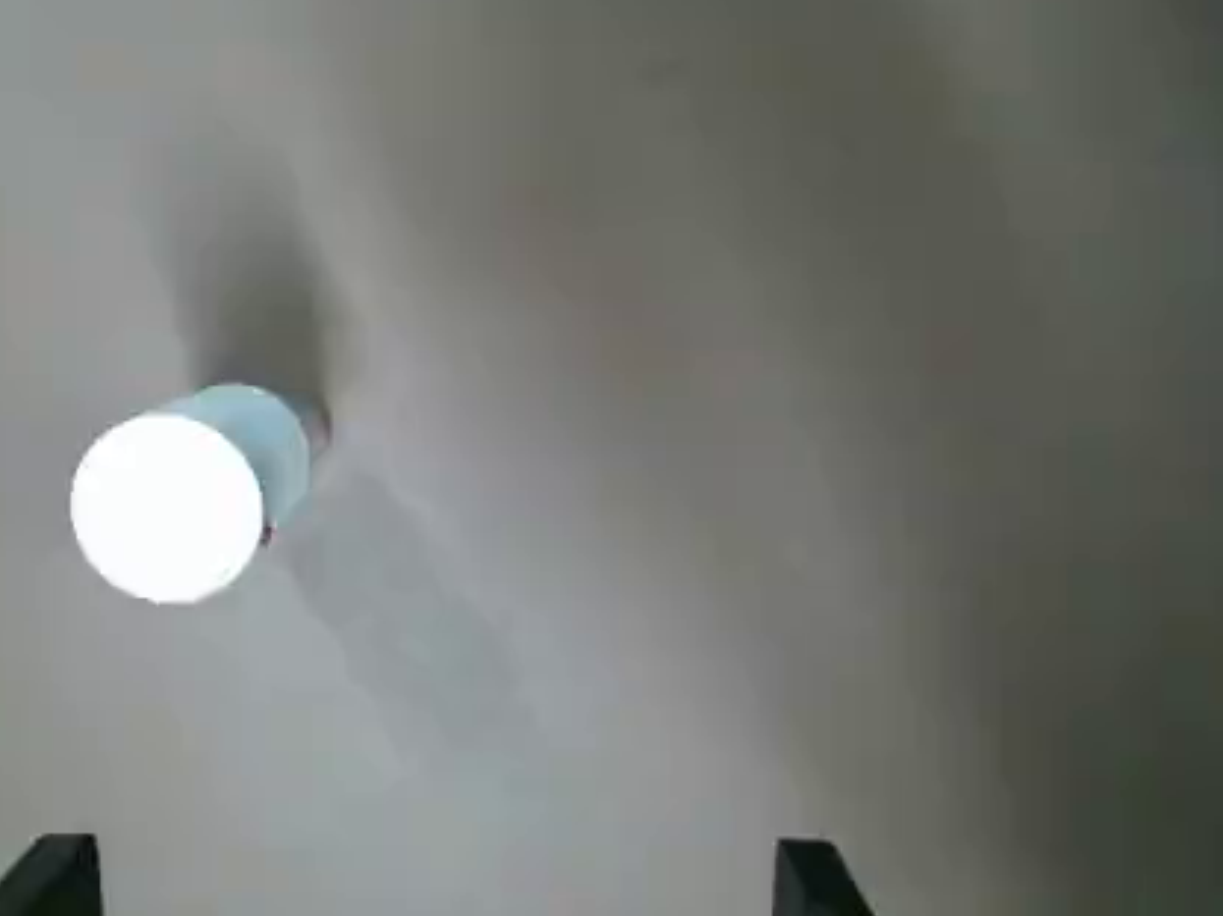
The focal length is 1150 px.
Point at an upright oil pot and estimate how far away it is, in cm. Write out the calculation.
Pixel: (172, 502)
Edges: (156, 412), (238, 575)
Apparent span = √((238 − 156)² + (575 − 412)²) = 182 px
Real span ≈ 5.7 cm
Distance from the camera = focal length × real span / apparent span = 1150 × 5.7 / 182 = 36.0 cm
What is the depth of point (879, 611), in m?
0.56
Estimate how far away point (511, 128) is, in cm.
51.0
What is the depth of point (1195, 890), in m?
0.59
